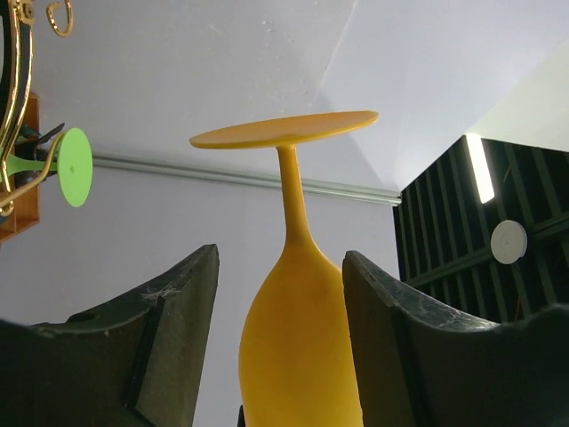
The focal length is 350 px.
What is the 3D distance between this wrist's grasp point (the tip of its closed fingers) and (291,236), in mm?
10

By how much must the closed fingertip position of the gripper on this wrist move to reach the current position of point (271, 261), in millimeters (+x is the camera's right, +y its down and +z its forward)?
(-30, 97, 716)

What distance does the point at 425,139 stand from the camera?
2.559 ft

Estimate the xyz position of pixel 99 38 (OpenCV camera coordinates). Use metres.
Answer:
(-0.297, -0.282, 0.553)

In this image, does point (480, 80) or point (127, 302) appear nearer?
point (127, 302)

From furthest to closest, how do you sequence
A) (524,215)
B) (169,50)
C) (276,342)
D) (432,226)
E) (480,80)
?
1. (432,226)
2. (524,215)
3. (480,80)
4. (169,50)
5. (276,342)

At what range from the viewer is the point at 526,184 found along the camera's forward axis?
178.7cm

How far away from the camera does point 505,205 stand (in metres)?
1.925

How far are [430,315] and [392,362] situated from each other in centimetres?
1.5

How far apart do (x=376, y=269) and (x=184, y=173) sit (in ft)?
2.717

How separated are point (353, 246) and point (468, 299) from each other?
5.204 ft

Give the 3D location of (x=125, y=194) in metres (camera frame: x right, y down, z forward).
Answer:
(-0.385, -0.050, 0.842)

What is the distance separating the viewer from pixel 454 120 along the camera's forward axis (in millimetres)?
720

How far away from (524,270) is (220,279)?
1.663 m

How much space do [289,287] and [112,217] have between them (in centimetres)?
77.7

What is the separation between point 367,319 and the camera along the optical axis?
0.345 ft

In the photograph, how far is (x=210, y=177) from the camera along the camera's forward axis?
89.7 cm

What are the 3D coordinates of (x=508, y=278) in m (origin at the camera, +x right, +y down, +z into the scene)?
(1.244, 0.354, 1.915)

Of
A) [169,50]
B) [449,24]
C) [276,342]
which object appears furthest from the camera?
[169,50]

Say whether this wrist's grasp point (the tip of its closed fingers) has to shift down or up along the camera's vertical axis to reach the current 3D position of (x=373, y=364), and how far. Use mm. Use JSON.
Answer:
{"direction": "down", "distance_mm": 25}

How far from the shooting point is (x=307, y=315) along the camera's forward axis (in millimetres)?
147

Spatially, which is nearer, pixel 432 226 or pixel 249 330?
pixel 249 330

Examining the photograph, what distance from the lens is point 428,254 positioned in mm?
2543

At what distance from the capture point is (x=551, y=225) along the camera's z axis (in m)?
1.635

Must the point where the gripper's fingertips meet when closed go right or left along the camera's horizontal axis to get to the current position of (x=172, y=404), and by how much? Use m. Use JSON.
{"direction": "left", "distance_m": 0.027}

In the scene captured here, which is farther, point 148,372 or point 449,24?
point 449,24

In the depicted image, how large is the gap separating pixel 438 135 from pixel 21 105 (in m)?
0.754
